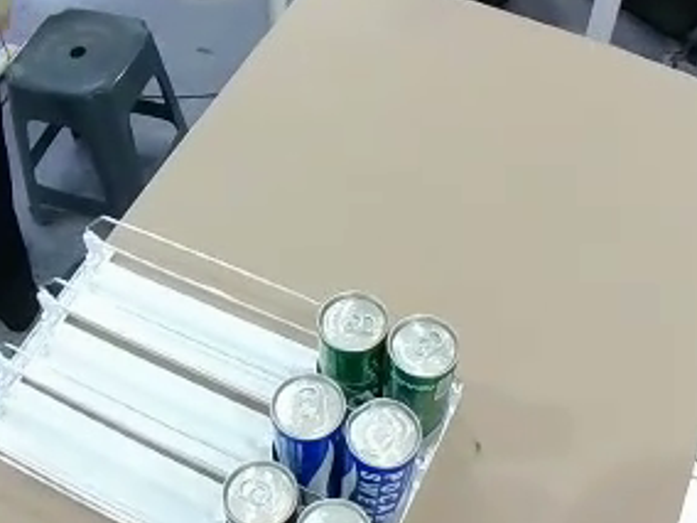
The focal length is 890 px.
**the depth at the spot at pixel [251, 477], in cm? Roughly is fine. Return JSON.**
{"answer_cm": 58}

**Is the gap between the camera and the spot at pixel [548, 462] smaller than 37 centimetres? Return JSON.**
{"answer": false}

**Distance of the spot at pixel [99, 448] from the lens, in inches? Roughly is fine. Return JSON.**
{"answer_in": 28}

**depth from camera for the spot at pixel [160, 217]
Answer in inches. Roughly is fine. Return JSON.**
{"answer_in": 34}

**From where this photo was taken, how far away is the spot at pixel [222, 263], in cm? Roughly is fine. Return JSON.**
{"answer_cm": 84}

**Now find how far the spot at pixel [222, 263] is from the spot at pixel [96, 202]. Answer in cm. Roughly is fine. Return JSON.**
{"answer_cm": 124}

